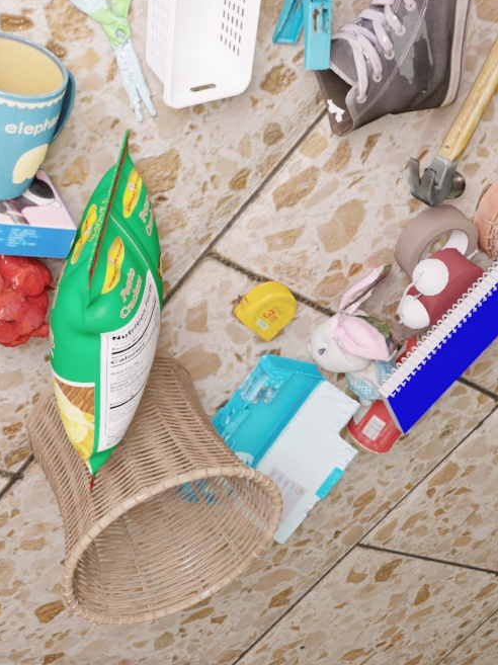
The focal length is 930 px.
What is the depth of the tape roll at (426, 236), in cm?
106.3
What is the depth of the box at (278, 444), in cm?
113.9
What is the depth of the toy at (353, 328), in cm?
109.0
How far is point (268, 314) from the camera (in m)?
0.984
